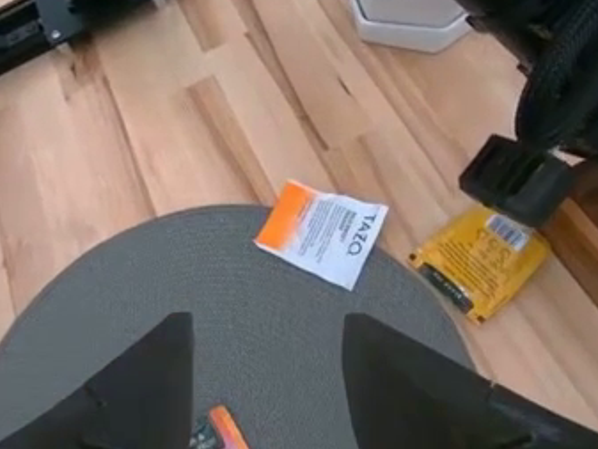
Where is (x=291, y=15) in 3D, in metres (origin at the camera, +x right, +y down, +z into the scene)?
(-0.008, -0.191, 0.534)

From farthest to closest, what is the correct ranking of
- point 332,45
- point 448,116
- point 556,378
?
point 332,45
point 448,116
point 556,378

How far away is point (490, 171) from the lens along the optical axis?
12.03 inches

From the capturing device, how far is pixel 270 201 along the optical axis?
45.0 centimetres

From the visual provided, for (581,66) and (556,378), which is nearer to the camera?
(581,66)

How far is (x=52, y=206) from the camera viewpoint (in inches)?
18.82

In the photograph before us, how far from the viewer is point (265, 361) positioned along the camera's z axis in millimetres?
392

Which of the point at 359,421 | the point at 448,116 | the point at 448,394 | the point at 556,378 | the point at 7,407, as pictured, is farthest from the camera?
the point at 448,116

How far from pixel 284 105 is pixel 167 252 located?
0.159 m

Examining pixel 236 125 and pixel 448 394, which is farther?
pixel 236 125

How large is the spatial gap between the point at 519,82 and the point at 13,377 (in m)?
0.447

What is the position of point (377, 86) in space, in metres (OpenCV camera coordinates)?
(0.062, -0.113, 0.485)

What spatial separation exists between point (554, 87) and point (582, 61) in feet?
0.045

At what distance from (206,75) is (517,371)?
345mm

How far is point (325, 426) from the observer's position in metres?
0.368

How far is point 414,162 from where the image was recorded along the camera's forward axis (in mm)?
448

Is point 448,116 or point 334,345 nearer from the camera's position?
point 334,345

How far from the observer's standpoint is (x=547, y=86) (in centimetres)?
25.2

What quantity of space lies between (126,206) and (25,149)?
13.2 cm

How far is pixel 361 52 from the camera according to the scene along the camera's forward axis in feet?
1.650

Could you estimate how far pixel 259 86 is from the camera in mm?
502

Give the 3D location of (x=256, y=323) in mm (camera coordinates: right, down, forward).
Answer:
(-31, 70, 405)

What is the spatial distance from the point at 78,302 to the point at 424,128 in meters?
0.300
